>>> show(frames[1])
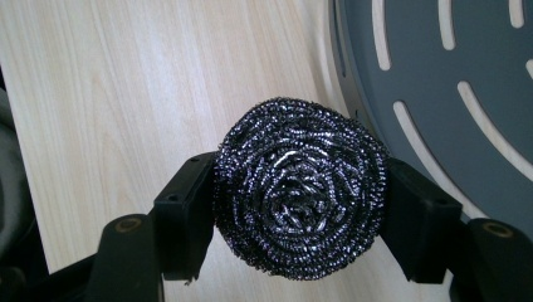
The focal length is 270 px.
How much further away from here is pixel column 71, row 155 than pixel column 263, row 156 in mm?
128 mm.
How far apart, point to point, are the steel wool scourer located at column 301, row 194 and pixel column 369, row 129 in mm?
Close to 123 mm.
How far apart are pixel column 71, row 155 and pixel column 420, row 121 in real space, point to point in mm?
roughly 241 mm
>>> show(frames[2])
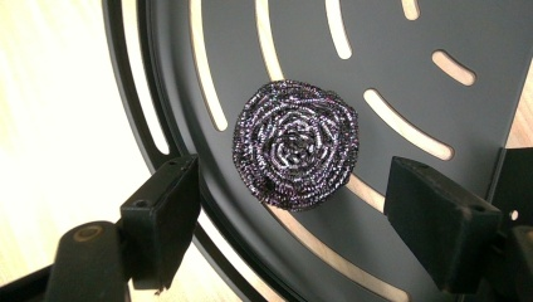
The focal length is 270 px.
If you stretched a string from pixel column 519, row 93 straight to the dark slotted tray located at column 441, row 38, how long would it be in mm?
About 48 mm, straight-line.
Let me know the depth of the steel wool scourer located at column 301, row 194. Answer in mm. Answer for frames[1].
Roughly 66 mm from the viewpoint.
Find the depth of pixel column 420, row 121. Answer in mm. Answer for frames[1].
Estimated at 171 mm.
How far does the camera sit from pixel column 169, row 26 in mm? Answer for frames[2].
Approximately 164 mm.
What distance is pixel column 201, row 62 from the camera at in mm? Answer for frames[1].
I'd say 186 mm.
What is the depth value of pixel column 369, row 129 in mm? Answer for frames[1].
It's roughly 172 mm from the lens.
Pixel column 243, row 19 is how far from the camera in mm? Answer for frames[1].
Maybe 183 mm.
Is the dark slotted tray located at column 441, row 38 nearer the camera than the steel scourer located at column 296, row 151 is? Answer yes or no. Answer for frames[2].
No.
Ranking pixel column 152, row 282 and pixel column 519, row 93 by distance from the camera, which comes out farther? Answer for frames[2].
Farther: pixel column 519, row 93
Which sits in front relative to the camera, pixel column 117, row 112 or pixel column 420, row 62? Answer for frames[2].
The nearer one is pixel column 420, row 62.
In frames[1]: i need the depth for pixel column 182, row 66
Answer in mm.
I'd say 188 mm.
